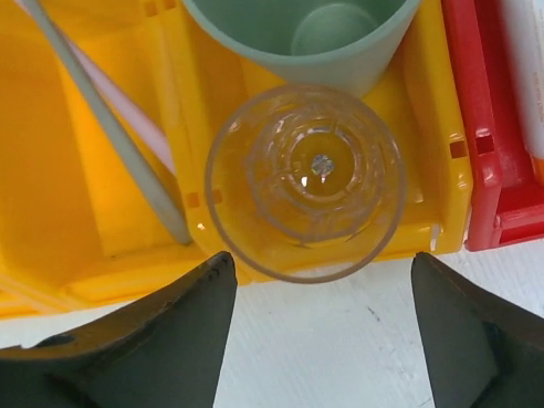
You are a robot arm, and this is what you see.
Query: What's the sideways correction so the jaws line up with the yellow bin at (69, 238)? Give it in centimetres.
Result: Estimate: 15.7 cm to the left.
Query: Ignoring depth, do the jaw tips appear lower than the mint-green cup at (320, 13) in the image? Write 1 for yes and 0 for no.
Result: 1.
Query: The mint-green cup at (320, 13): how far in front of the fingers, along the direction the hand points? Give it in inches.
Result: About 6.5 in along the axis.
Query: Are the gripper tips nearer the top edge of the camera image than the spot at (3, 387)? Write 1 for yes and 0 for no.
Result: 1.
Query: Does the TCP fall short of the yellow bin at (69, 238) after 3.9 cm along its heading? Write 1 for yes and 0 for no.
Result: 1
